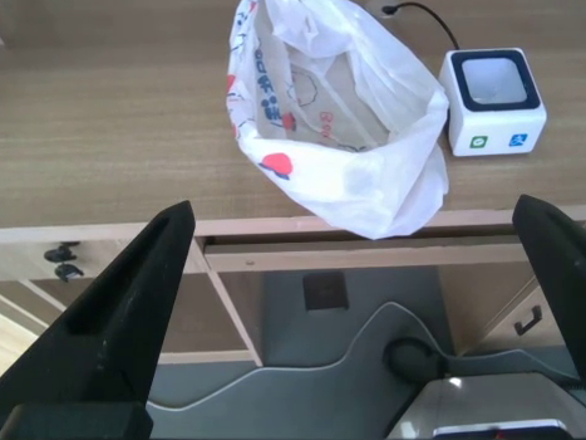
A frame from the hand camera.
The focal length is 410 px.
Q: Which is closer: the spot at [554, 151], the spot at [561, 267]?
A: spot at [561, 267]
Q: What's the range from the camera to the spot at [369, 185] in cm? Leave out the unit.
A: 37.1
Q: Which sits in front relative to the camera, the spot at [476, 107] or the spot at [316, 35]?
A: spot at [476, 107]
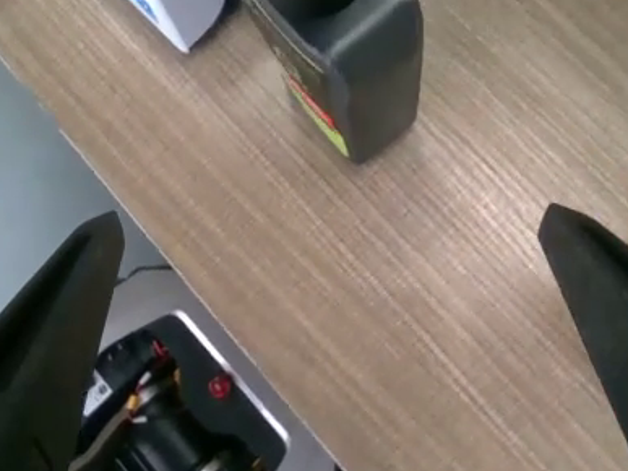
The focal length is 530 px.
Q: Which is closer: the spot at [344, 294], the spot at [20, 247]?
A: spot at [344, 294]
Q: What's the range from the camera to the spot at [584, 387] in cm? Leave out the unit.
A: 21.8
Q: Which sits in front relative to the camera, the spot at [440, 288] or the spot at [30, 146]?
A: spot at [440, 288]
